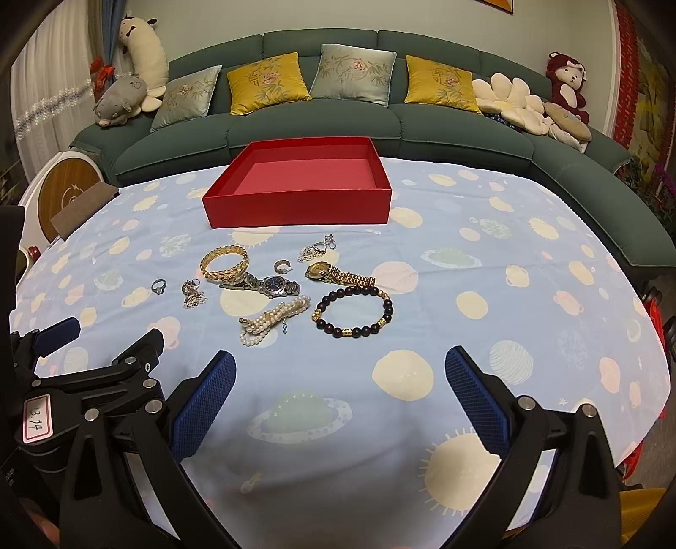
Which one is more distant from the lens: the surface at <156, 105> or the surface at <361, 153>?
the surface at <156, 105>
How far is the surface at <276, 491> from where the picture was taken?
4.8 inches
How far is the surface at <489, 82> from me, looking through this camera?
42.7 inches
